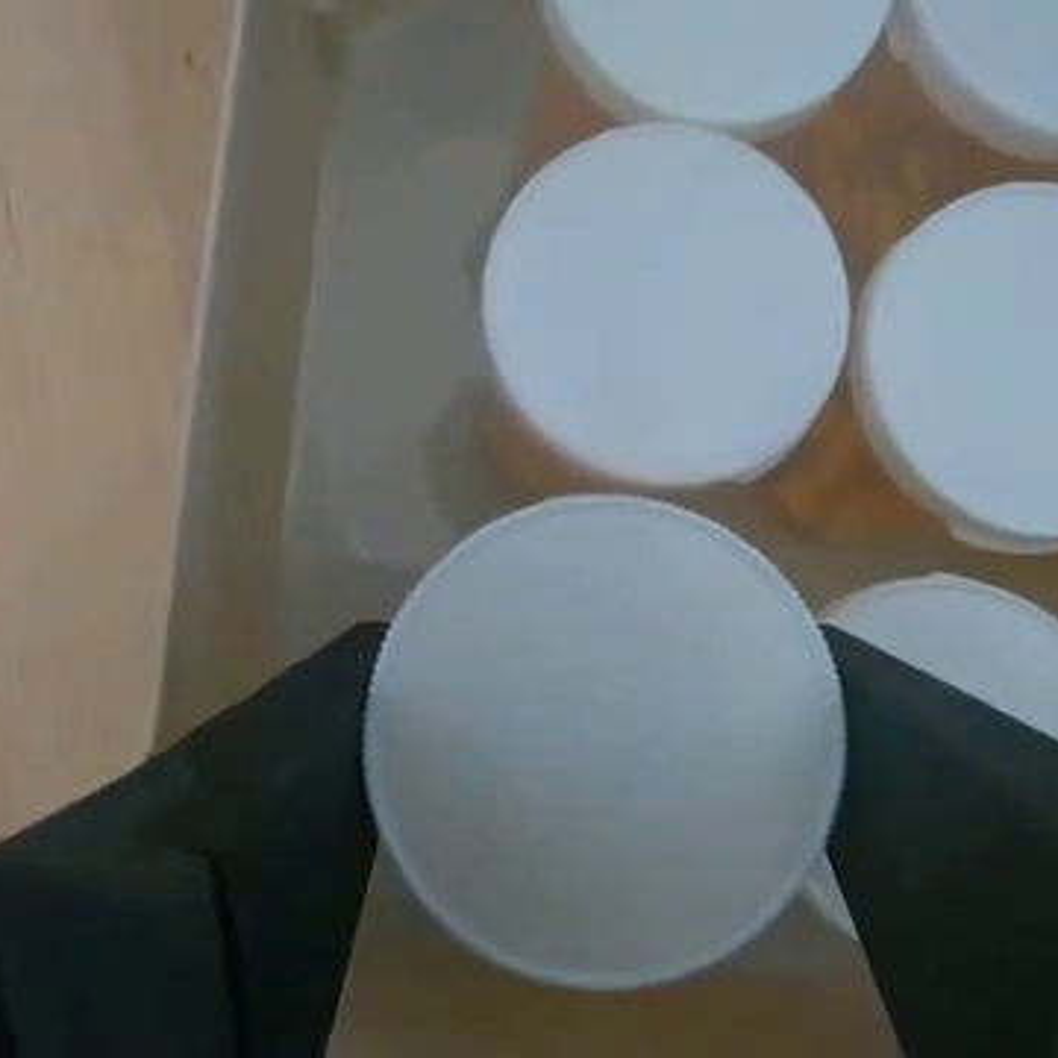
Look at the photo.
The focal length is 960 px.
What's the actual width across the white cap at (603, 703)? Measure in centimeters. Digits only. 4.3
